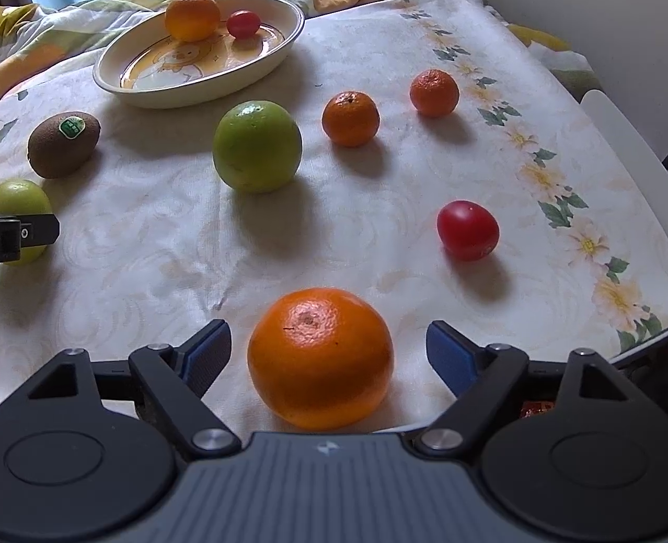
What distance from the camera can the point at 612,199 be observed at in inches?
8.35

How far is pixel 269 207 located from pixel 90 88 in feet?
0.892

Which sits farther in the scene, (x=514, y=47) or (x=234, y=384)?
(x=514, y=47)

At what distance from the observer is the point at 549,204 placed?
218 millimetres

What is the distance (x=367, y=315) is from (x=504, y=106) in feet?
0.778

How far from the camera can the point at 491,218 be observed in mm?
188

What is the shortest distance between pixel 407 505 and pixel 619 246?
228mm

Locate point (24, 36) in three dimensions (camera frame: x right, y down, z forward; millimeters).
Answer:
(-812, -586, 628)

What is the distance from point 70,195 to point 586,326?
33.7 centimetres

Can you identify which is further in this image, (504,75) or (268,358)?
(504,75)

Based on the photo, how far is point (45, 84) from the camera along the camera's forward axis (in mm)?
329

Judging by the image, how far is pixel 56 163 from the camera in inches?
8.75

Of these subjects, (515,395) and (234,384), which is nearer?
(515,395)

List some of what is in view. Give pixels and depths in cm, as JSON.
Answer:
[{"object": "bigger green apple", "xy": [257, 146], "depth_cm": 19.4}, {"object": "tomato", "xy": [468, 229], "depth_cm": 18.7}]

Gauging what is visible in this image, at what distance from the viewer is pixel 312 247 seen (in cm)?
20.6

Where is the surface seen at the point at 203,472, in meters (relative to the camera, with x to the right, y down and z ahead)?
(-0.019, 0.030, 0.050)

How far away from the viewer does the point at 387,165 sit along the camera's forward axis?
0.238 m

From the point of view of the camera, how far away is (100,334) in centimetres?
17.9
